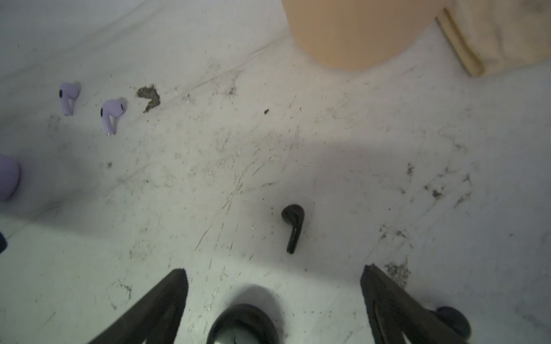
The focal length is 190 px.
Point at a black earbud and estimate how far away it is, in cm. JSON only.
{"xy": [296, 225], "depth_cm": 13.5}
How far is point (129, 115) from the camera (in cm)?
19.5
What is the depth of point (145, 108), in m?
0.193
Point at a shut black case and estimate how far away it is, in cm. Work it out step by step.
Pixel: (242, 324)
Opposite edges: (213, 323), (273, 323)
Apparent span = 273 - 213 = 60 px
Actual span ≈ 3.9 cm
Depth = focal length * actual span / apparent span = 190 * 3.9 / 60 = 12.3 cm
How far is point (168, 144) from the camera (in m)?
0.180
